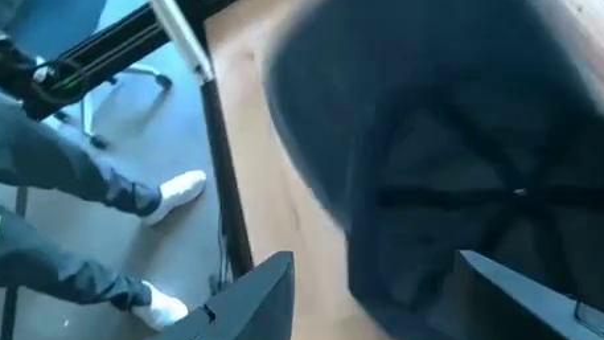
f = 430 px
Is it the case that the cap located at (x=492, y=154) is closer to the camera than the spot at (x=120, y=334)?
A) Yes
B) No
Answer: A)
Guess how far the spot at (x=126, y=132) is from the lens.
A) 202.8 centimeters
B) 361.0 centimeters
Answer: A)
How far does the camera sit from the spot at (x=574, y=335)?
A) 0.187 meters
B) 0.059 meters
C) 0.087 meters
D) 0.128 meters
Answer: B)
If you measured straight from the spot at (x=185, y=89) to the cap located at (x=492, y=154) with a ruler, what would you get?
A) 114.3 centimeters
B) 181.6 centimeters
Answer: B)
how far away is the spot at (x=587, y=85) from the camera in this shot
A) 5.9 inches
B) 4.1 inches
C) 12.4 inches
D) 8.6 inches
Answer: C)
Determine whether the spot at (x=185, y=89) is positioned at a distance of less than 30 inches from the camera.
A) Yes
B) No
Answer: B)
